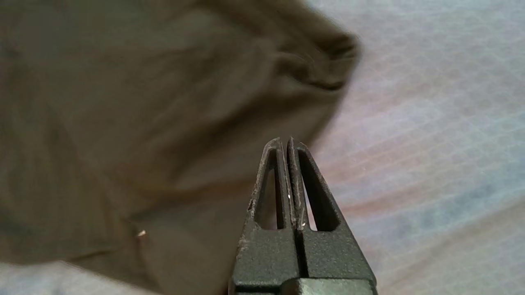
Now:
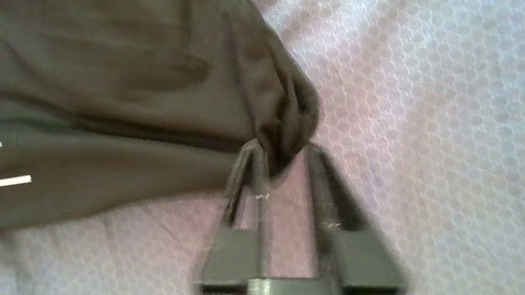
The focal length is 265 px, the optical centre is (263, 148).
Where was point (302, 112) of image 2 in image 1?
moved
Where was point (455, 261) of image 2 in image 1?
out of view
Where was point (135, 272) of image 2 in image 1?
out of view
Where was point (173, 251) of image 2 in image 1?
out of view
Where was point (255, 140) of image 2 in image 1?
moved
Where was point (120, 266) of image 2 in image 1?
out of view
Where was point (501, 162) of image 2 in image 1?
out of view
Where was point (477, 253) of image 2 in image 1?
out of view
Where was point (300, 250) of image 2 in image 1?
out of view
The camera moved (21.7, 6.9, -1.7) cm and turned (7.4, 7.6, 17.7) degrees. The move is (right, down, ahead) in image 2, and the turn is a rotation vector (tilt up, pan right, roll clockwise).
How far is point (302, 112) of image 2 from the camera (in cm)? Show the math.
Match in image 1: it moved, so can't triangulate
Depth ≈ 13.0 cm
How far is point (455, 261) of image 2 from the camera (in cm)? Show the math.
Match in image 1: out of view, so can't triangulate
Depth ≈ 14.8 cm
